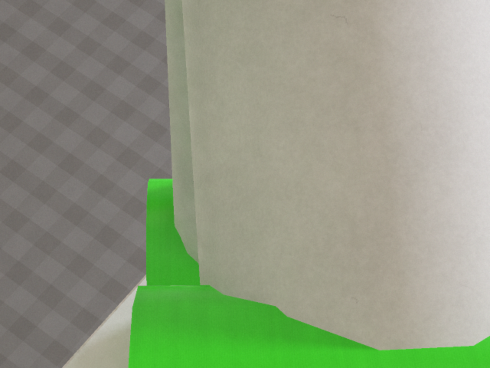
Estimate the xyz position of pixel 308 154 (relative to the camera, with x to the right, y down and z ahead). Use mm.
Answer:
(10, -5, 218)

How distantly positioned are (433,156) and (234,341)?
42mm

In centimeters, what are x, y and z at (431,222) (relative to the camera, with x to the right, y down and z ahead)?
(2.8, 0.6, 21.2)

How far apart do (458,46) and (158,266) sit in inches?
17.70

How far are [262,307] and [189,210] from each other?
419 mm

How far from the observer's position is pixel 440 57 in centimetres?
22.0

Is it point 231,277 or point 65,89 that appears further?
point 65,89

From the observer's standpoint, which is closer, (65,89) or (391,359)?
(391,359)

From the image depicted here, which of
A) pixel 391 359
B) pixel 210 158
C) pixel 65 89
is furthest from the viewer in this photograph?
pixel 65 89

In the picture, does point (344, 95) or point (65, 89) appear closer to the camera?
point (344, 95)

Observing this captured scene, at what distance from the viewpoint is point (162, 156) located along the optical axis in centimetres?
201.1

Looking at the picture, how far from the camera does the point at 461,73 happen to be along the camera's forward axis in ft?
0.726

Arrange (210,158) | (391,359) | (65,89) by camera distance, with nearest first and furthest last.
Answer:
(391,359) → (210,158) → (65,89)

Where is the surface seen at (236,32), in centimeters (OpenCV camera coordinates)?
(-0.1, -2.5, 23.1)

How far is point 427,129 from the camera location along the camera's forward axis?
0.710ft

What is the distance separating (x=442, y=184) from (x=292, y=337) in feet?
0.109

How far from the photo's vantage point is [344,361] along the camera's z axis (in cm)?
20.4

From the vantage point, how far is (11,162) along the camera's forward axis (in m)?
2.001

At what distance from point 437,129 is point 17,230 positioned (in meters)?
1.762

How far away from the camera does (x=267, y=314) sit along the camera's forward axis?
214 mm

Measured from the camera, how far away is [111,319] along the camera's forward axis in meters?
0.839

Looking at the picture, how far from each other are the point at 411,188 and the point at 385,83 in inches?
0.68

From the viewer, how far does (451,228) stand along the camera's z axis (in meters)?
0.212
